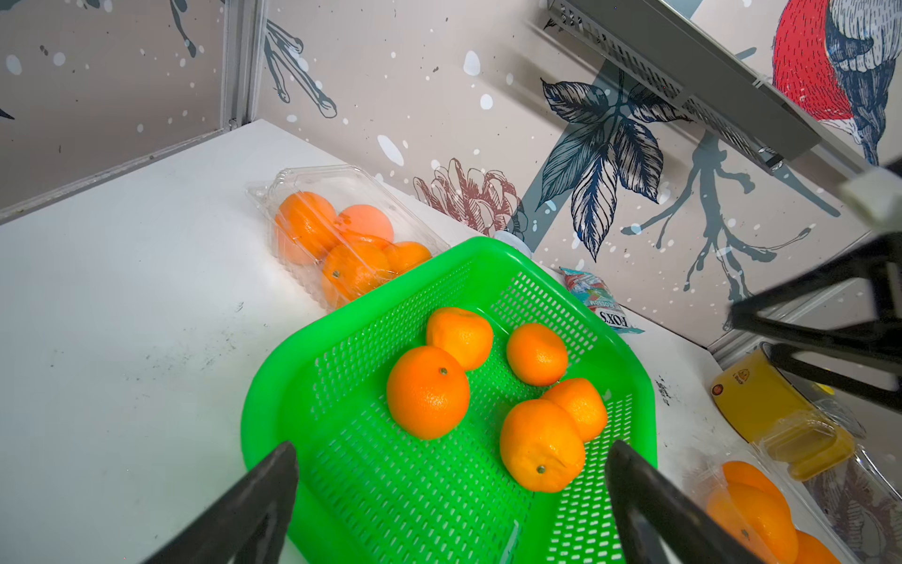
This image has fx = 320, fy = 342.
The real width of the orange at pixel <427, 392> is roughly 0.072 m.
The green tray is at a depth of 0.255 m.
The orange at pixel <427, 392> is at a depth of 0.264 m.
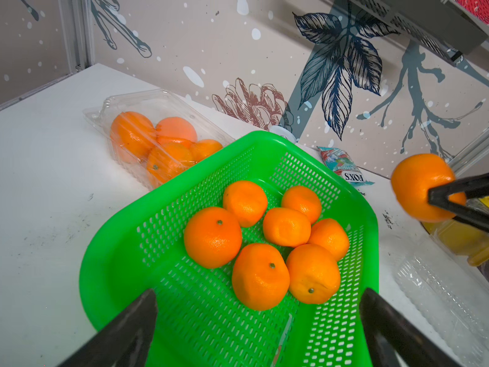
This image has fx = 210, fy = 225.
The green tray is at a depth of 0.237 m.
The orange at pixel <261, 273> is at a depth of 0.246 m.
